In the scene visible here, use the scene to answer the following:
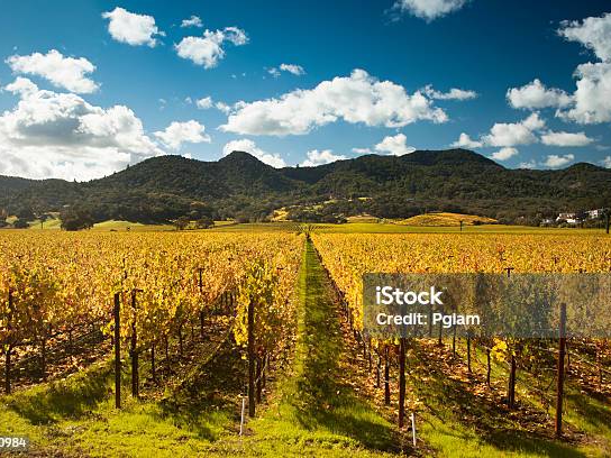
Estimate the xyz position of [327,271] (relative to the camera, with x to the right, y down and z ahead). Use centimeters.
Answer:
(192, 375, 3721)

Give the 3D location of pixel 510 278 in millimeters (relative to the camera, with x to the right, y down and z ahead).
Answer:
(6167, 1512, 12732)

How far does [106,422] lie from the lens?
33.5 feet

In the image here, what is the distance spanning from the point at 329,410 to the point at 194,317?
907 cm

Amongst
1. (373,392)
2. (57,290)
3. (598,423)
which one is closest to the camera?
(598,423)

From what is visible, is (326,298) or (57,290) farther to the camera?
(326,298)

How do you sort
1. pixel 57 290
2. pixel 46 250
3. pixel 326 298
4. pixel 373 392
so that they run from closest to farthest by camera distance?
pixel 373 392, pixel 57 290, pixel 326 298, pixel 46 250

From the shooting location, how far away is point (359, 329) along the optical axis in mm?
13761

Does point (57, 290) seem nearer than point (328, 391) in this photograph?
No

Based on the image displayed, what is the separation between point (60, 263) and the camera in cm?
2576

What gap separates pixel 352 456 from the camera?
28.3 feet

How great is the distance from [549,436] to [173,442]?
27.8 ft

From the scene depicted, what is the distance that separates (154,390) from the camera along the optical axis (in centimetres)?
1248

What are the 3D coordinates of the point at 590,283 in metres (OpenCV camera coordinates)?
(9.14, 1.76, 13.61)

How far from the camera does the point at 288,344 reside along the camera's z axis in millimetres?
16584

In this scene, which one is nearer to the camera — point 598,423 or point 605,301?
point 598,423

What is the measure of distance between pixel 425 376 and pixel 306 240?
6133 cm

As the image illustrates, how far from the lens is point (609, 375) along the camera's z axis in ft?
43.6

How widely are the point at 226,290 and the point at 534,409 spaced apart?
594 inches

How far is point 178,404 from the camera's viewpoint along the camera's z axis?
1137 centimetres

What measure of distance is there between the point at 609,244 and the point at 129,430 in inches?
1892

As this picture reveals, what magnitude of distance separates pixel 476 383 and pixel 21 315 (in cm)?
1408

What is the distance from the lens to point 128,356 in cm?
1463
